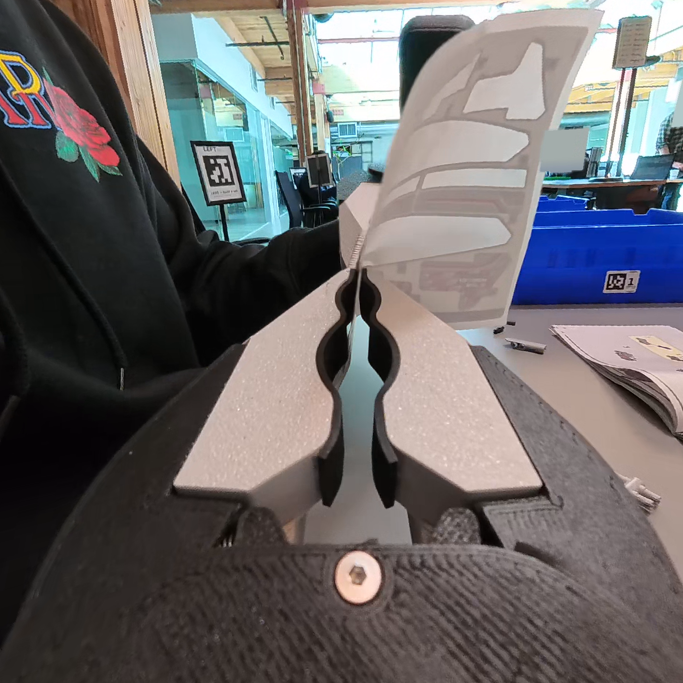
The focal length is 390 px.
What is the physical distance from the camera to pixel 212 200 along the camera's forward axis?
1910mm

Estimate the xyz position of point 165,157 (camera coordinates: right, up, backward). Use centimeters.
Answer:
(-35.7, 38.1, -77.8)

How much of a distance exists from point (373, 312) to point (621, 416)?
258 mm

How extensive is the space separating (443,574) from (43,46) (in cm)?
33.0

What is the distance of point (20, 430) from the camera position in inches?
6.26

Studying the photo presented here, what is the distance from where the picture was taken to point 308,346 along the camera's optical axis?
0.312 ft

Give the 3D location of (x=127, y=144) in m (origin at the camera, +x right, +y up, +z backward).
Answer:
(-0.163, 0.153, -0.292)

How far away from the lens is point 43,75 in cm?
21.2

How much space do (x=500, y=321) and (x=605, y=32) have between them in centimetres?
658.6

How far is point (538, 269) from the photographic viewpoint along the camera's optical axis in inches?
18.93

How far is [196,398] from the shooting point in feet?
0.272

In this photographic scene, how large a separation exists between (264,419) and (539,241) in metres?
0.487

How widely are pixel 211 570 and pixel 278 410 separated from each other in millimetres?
31

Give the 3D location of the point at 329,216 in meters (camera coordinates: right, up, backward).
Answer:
(-0.093, 1.133, -3.370)

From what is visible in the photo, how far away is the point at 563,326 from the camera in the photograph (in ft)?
1.384

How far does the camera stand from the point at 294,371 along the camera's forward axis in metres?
0.088

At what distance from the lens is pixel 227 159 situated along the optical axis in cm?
195.1

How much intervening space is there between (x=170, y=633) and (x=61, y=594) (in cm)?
1.9
